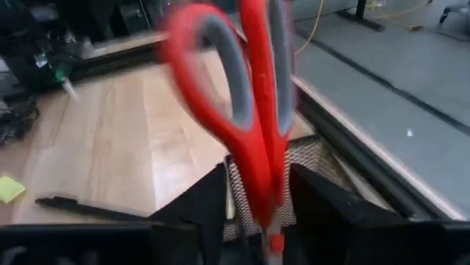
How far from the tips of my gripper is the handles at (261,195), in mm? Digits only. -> 19
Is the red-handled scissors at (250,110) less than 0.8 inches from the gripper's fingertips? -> no
